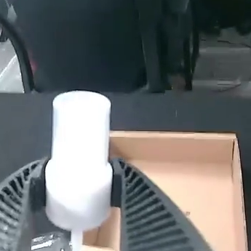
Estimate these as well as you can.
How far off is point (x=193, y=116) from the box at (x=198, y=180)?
It comes to 9.6 cm.
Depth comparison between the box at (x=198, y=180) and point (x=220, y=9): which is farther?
Point (x=220, y=9) is farther.
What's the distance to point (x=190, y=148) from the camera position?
Roughly 40.9 cm from the viewpoint.
